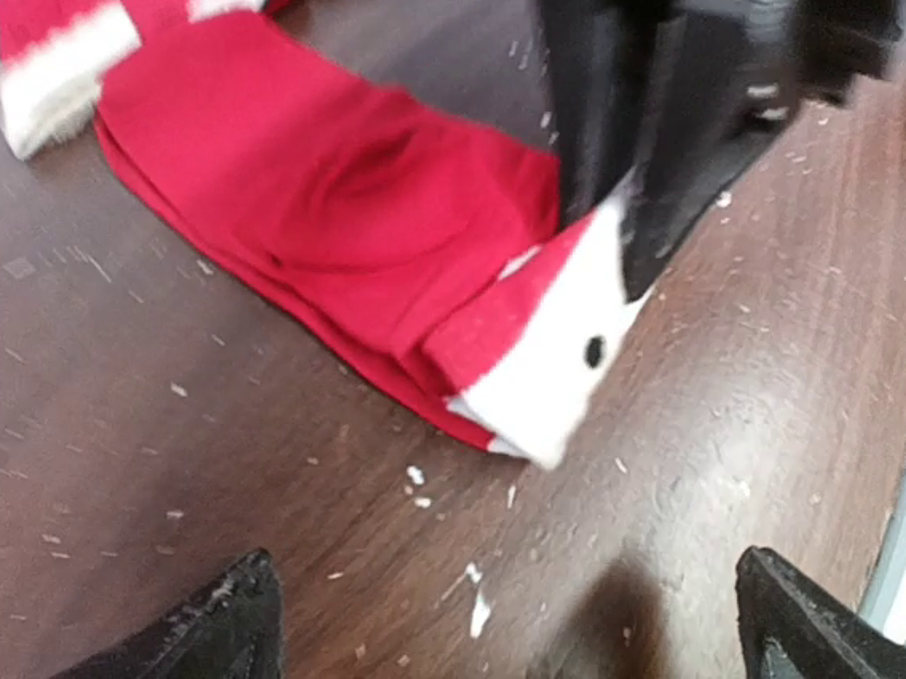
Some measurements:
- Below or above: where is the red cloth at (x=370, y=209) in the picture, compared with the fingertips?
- above
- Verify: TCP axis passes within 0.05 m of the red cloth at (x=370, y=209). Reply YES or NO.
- NO
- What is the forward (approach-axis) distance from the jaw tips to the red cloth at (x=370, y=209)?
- 0.084 m
